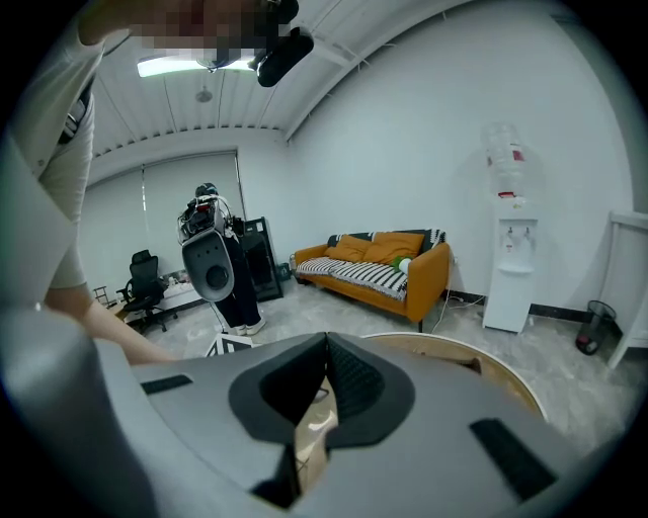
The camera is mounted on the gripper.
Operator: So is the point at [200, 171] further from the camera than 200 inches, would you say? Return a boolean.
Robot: False
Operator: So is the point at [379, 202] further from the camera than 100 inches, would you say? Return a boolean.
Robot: False
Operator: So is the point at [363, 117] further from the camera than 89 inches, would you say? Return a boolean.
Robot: False
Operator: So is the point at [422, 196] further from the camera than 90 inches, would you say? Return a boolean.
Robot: False
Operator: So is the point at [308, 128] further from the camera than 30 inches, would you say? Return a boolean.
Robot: True
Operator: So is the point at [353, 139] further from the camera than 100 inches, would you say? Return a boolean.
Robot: False
